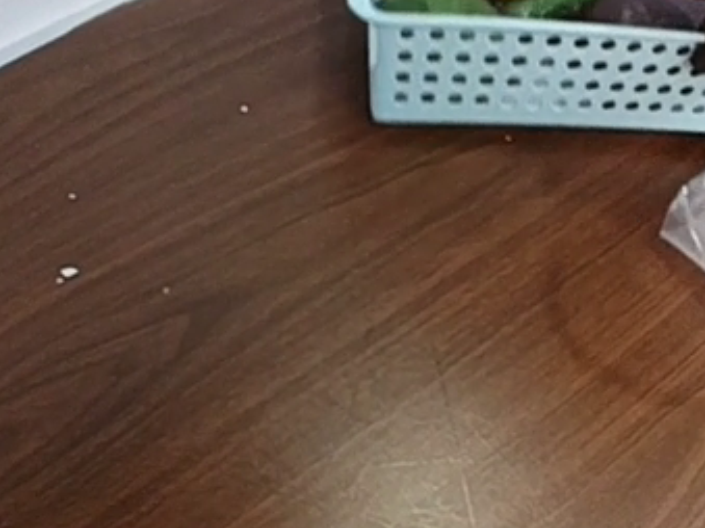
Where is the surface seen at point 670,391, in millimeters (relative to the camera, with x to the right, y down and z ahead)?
(157, 65, 319)

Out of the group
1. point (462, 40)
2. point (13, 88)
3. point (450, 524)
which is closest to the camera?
point (450, 524)

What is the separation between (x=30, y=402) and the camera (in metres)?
0.30

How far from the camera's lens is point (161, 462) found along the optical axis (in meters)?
0.29

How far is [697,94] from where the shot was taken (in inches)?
14.36

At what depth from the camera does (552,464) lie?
11.84 inches

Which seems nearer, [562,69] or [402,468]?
[402,468]

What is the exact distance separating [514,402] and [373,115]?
177mm

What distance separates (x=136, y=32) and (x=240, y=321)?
221mm

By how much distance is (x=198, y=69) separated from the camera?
41.1 centimetres

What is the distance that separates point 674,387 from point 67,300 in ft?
1.00

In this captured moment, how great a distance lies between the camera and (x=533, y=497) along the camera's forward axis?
0.962 ft

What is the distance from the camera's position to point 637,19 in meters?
0.35

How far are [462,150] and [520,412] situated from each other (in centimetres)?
15.3

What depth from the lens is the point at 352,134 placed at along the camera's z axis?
390 mm

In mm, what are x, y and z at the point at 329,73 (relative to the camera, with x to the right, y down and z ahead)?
(-14, -115, 413)

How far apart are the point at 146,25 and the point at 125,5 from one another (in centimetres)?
3.0

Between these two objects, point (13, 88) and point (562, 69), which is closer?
point (562, 69)

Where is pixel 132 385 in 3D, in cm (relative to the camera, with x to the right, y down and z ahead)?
(-10.3, 5.7, 31.2)

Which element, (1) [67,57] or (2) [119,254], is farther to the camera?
(1) [67,57]

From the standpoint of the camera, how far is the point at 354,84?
41.0 cm

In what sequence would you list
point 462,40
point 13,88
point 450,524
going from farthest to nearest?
point 13,88 > point 462,40 > point 450,524

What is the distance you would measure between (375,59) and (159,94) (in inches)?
5.37
